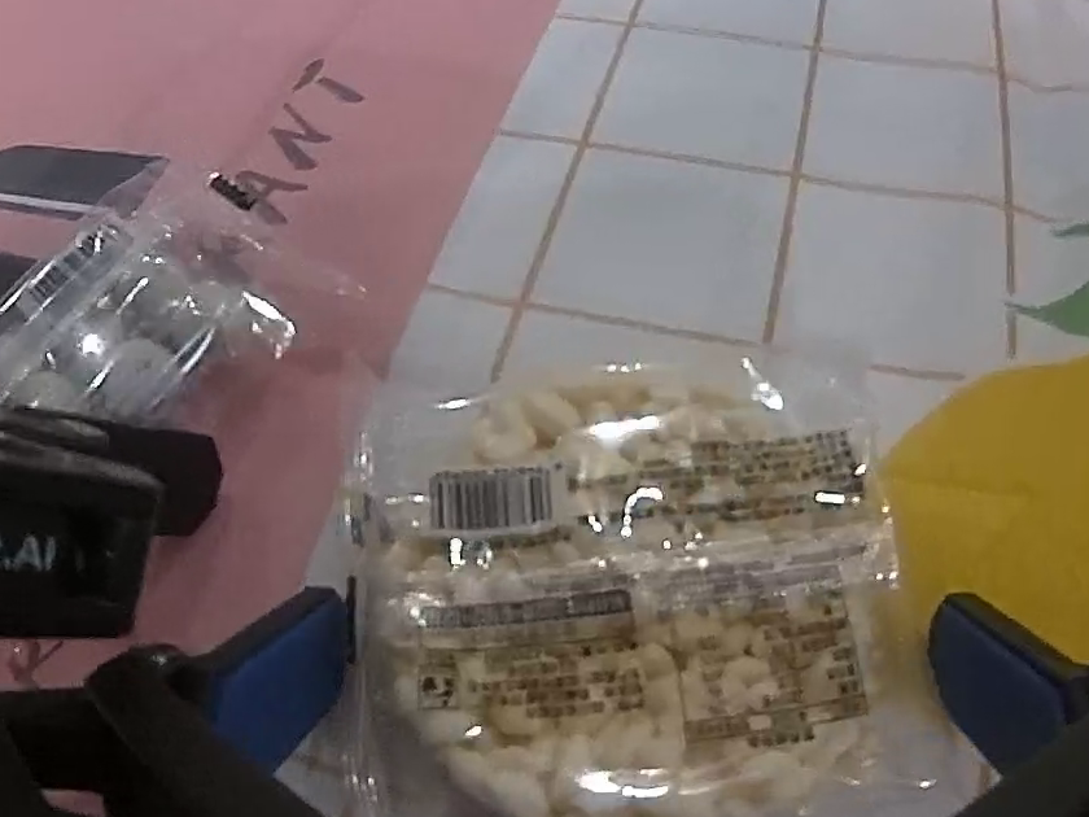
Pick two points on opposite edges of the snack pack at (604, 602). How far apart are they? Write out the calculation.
Real size ≈ 7.4 cm
Opposite edges: (361, 614), (890, 590)
Size in pixels = sqrt((890 - 361)^2 + (614 - 590)^2) = 530 px
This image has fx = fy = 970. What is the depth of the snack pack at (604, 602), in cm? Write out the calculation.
Distance = focal length * real size / size in pixels = 970 * 7.4 / 530 = 13.5 cm
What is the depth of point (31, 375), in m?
0.17
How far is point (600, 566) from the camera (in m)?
0.13
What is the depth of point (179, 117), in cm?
22.9
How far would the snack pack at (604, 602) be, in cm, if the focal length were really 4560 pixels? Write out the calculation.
Distance = focal length * real size / size in pixels = 4560 * 7.4 / 530 = 63.7 cm
